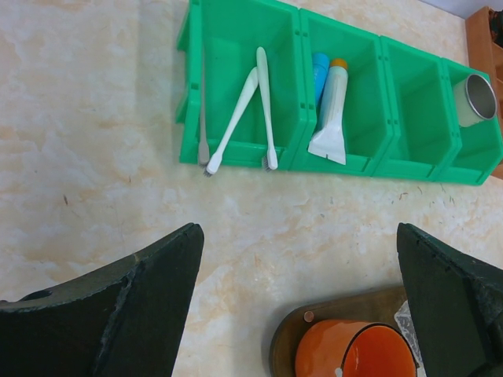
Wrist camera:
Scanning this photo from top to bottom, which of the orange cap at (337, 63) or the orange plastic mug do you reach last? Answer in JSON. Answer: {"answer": "the orange plastic mug"}
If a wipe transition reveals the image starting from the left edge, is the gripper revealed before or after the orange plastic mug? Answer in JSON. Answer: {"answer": "before"}
